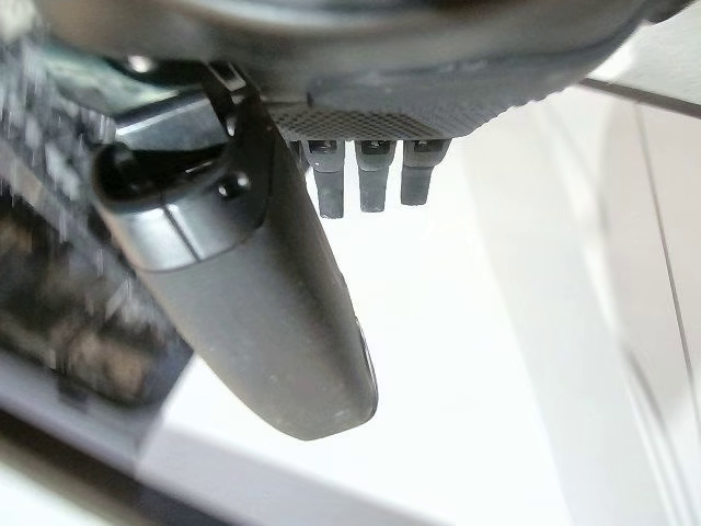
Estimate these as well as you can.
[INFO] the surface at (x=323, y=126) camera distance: 0.079 meters
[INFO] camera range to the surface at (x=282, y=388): 0.076 meters
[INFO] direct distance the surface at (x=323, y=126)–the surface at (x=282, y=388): 0.062 meters
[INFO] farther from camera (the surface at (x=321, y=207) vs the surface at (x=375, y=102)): The surface at (x=321, y=207)
